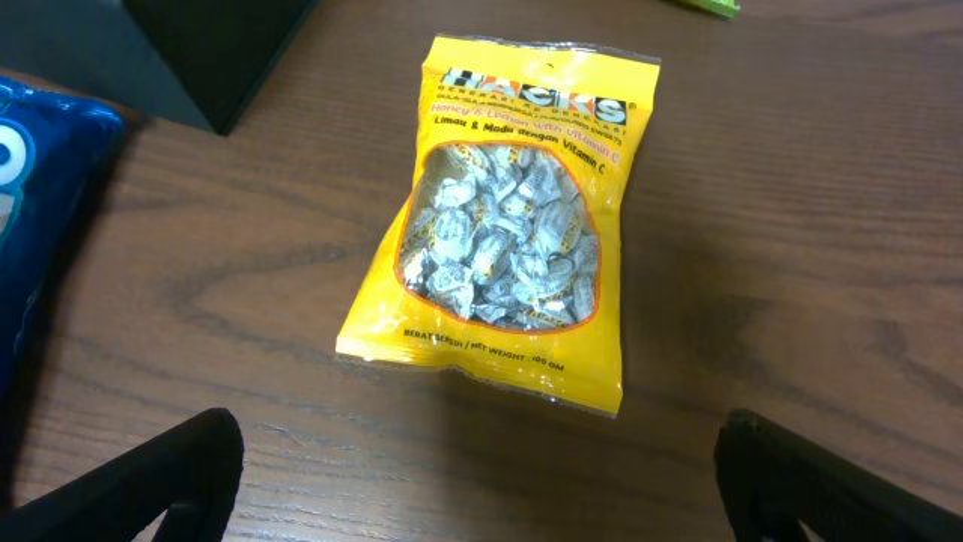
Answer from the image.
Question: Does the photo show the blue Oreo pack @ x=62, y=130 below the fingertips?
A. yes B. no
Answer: B.

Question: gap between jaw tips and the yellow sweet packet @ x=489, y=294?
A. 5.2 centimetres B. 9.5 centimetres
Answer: B.

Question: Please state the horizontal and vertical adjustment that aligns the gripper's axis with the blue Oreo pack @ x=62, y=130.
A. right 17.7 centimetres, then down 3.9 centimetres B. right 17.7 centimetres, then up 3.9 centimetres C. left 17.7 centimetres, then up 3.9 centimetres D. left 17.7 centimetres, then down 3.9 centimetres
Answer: C.

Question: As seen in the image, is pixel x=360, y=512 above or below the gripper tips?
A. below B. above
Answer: A.

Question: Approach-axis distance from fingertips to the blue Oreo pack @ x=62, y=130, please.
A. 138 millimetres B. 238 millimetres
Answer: A.

